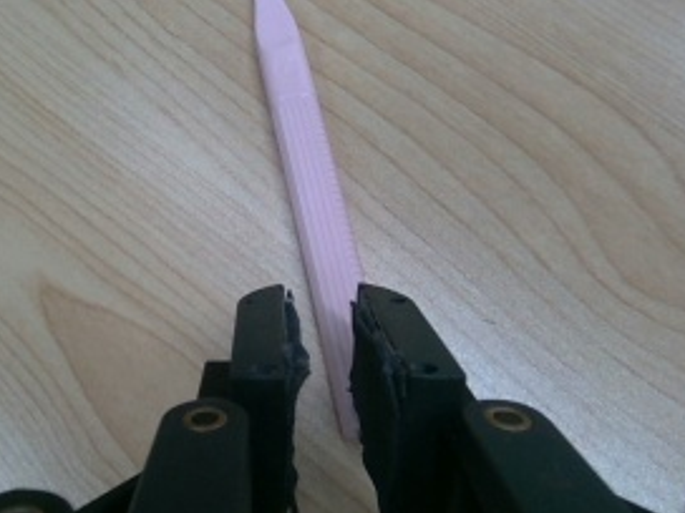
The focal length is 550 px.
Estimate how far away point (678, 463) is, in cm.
11.3
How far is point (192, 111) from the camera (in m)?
0.151
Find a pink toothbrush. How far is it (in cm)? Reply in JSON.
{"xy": [323, 232], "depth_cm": 13.2}
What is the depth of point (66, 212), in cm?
14.5
